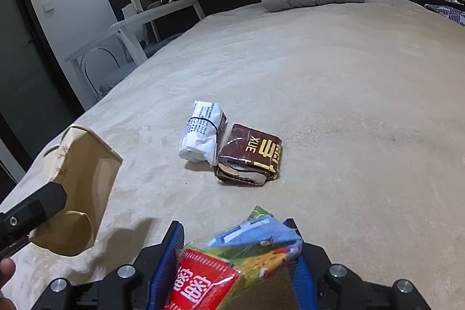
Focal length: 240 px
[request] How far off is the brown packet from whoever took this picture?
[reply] 21.4 cm
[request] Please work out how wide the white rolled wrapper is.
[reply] 3.7 cm
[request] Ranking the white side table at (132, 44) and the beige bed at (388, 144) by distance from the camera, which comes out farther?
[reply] the white side table
